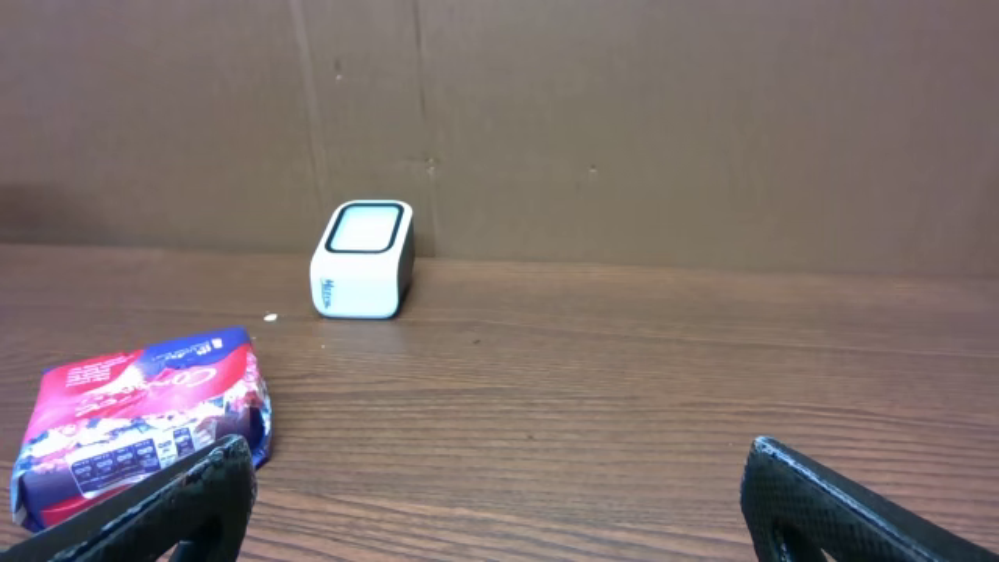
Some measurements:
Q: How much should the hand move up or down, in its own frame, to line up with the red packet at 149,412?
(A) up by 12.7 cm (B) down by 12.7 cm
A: (B) down by 12.7 cm
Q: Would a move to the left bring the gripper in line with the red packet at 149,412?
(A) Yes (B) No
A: (A) Yes
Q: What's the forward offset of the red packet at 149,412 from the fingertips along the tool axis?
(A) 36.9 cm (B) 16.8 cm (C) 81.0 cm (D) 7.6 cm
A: (B) 16.8 cm
